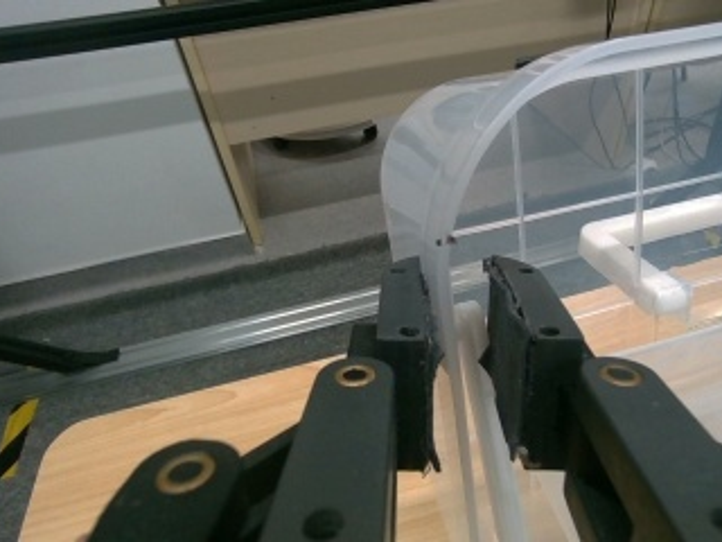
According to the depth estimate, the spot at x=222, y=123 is 122 centimeters from the camera.
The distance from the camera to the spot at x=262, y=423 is 35 centimeters.
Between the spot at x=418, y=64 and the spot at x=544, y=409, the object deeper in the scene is the spot at x=418, y=64.
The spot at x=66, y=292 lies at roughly 139 centimeters from the camera.
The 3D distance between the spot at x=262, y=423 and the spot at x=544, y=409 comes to 30 centimeters.
